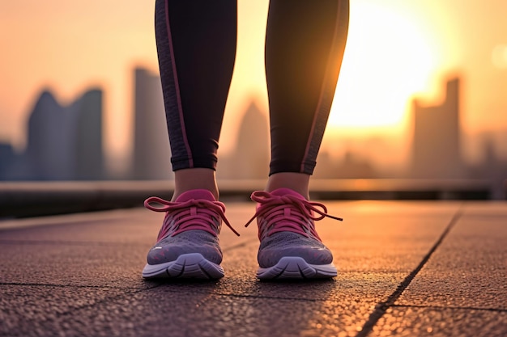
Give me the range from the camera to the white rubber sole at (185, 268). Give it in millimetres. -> 1217 millimetres
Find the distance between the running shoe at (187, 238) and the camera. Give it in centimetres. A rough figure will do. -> 128 centimetres
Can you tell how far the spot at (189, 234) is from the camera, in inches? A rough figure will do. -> 51 inches
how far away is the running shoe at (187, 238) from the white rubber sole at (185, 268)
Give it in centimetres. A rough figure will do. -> 7 centimetres
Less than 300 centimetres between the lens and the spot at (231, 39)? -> Yes
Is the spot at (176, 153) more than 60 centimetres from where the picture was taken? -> Yes
